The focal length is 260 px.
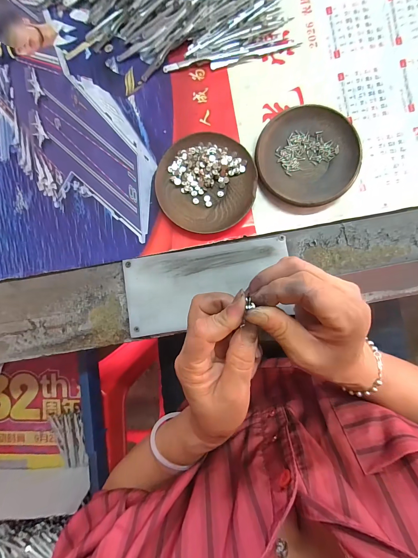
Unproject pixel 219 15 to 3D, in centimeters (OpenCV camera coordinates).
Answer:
(1.2, -30.5, 29.7)

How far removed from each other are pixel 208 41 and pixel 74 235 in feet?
0.932

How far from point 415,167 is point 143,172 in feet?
1.057

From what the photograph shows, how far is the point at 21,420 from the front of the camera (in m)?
0.503

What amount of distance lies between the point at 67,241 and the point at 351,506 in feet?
1.214

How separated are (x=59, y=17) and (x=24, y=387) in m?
0.600

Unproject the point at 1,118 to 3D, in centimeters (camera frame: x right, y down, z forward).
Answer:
(-27.0, -20.8, 33.3)

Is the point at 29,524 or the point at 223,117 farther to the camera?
the point at 29,524

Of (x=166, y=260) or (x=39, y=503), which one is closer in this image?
(x=166, y=260)

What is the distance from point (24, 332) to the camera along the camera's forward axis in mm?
324

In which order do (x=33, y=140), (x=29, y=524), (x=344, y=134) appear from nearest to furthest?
1. (x=344, y=134)
2. (x=33, y=140)
3. (x=29, y=524)

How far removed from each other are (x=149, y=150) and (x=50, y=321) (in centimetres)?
24.8

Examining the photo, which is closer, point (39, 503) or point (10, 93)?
point (10, 93)

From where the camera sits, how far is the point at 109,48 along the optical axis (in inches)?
12.78

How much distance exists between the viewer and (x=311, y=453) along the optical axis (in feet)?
0.693

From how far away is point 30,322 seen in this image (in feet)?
1.069

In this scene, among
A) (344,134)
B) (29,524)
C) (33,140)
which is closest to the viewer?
(344,134)

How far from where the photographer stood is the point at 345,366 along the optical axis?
189 mm

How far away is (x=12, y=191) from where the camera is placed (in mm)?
331

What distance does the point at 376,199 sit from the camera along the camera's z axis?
11.70 inches

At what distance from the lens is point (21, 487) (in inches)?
18.54

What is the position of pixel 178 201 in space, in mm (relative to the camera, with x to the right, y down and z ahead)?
(-36, -92, 307)

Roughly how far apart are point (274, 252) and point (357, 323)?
14.8 cm
